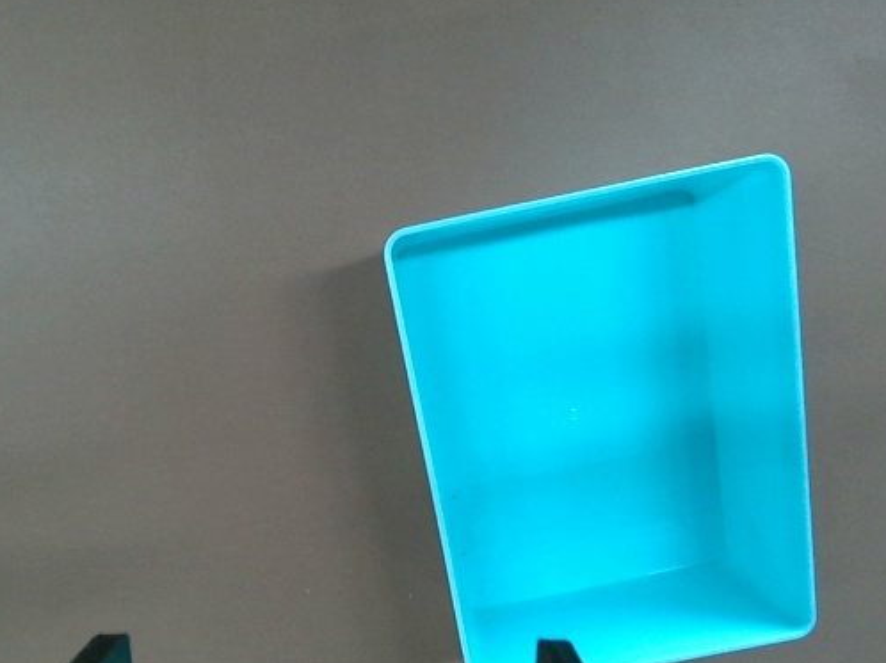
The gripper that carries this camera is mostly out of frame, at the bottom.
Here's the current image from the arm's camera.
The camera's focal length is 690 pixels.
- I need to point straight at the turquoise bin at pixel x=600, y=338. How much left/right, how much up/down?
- 175 mm right / 68 mm up.
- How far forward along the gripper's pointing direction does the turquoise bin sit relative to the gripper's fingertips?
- 360 mm.
